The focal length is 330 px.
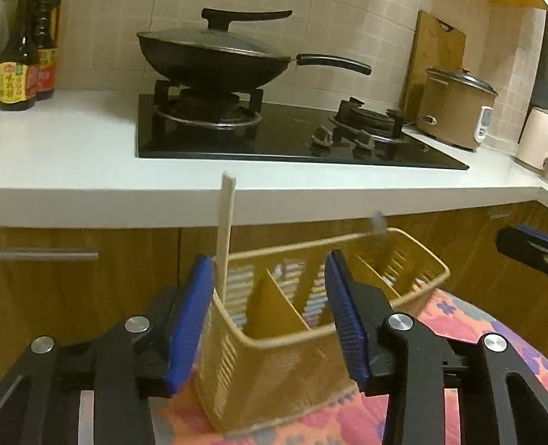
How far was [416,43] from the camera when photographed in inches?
39.56

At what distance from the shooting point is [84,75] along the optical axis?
2.287 ft

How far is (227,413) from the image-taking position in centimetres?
21.1

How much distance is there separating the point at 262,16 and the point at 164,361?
645mm

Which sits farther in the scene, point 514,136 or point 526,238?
point 514,136

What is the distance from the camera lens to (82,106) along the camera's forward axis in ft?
1.86

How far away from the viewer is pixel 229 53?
1.521ft

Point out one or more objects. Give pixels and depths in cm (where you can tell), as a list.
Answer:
- chopstick (226,232)
- basket (271,354): 16.4 cm
- counter (57,147): 37.4 cm

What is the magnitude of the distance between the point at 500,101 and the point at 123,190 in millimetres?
1524

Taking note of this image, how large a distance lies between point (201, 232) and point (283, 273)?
0.627 feet

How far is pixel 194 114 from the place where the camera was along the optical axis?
56.9 centimetres

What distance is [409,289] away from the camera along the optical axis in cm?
27.5

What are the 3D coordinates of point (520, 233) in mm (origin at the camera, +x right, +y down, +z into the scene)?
(153, 12, 162)

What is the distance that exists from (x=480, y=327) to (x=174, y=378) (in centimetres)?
47.2

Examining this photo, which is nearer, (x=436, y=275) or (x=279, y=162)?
(x=436, y=275)

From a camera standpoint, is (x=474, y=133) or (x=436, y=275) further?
(x=474, y=133)

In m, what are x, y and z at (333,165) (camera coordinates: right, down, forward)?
(0.096, -0.090, 0.514)

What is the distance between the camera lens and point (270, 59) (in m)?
0.51
